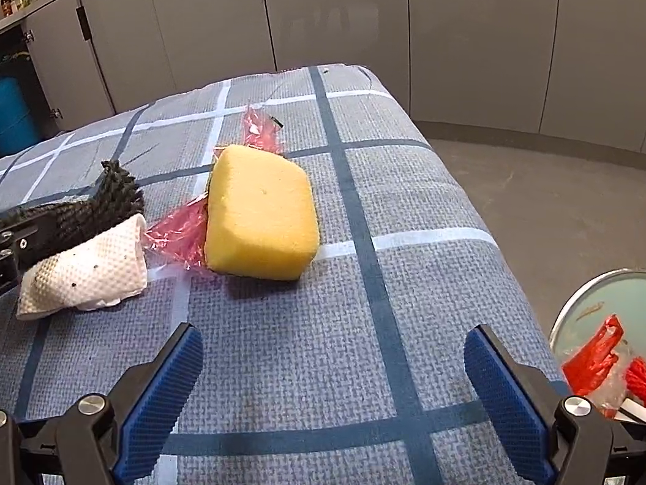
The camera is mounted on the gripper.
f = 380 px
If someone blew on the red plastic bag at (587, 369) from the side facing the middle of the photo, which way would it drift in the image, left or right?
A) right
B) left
A)
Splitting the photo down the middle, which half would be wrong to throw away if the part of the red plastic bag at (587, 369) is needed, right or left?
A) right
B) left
A)
